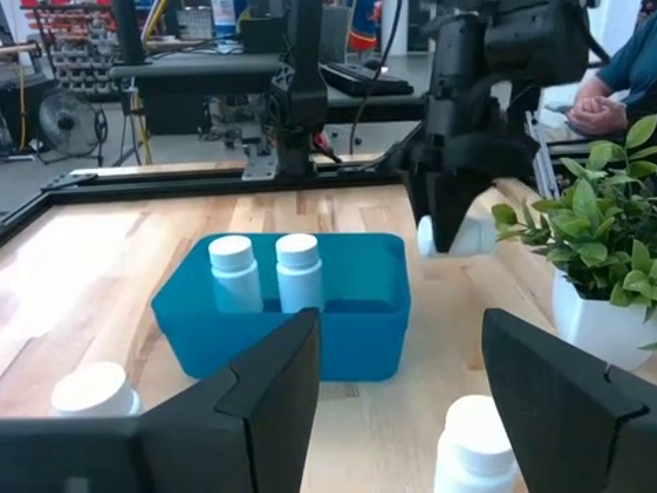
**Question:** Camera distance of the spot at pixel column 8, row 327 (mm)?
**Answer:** 423

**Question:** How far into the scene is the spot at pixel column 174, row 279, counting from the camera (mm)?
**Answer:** 357

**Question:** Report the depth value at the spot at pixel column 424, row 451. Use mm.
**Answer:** 279

